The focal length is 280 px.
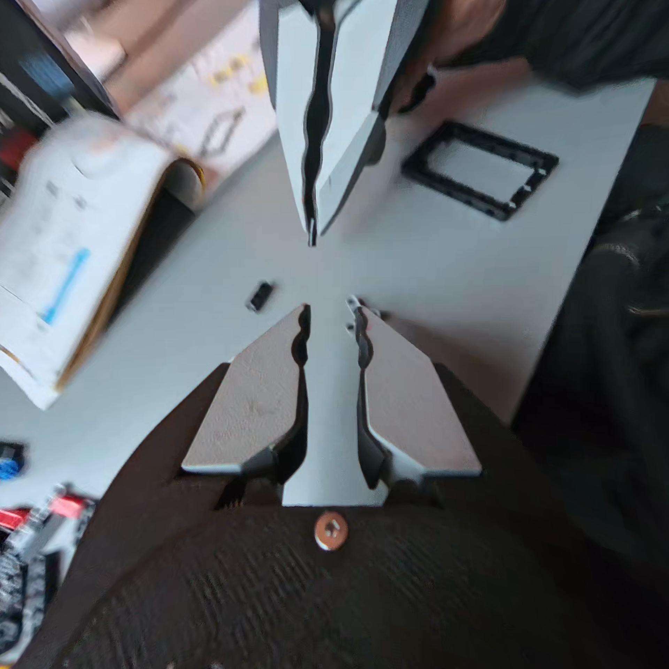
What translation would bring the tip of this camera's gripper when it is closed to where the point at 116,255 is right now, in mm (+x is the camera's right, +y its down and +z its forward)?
(-165, -45, 61)

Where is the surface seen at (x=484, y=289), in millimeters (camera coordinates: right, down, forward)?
(93, -28, 173)

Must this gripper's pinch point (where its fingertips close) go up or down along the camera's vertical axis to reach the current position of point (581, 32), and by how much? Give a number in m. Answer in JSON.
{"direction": "up", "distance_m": 0.176}

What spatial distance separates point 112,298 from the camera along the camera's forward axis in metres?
0.221

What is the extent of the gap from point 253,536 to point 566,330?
184mm

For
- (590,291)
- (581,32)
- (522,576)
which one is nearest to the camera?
(522,576)

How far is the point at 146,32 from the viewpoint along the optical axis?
0.409 metres

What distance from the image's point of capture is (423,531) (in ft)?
0.163

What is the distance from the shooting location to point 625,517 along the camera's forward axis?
4.93 inches

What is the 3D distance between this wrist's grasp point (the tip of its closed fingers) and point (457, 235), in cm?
10.5

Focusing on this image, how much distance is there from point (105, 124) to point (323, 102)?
0.257 meters

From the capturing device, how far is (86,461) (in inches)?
7.51

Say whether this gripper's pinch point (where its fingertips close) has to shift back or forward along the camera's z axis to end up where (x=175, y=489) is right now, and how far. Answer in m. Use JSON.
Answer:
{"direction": "back", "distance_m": 0.093}

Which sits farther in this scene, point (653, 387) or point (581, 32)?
point (581, 32)

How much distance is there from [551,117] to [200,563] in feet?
1.014

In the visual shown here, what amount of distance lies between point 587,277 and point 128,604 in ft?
0.715

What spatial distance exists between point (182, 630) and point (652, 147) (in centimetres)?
45.9

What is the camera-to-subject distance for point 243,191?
250mm

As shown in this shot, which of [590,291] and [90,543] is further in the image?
[590,291]

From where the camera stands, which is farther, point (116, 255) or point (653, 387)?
point (116, 255)

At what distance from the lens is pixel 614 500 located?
0.397ft

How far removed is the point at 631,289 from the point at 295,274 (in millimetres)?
192

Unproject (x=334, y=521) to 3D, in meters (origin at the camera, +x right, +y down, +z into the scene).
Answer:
(0.000, 0.035, 0.052)

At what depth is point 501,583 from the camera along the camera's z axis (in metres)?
0.044

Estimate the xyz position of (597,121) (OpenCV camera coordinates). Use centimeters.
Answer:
(18.3, -14.8, 19.5)

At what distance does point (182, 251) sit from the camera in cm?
24.0

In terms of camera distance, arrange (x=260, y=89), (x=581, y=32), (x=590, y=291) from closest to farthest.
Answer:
(x=590, y=291) → (x=581, y=32) → (x=260, y=89)
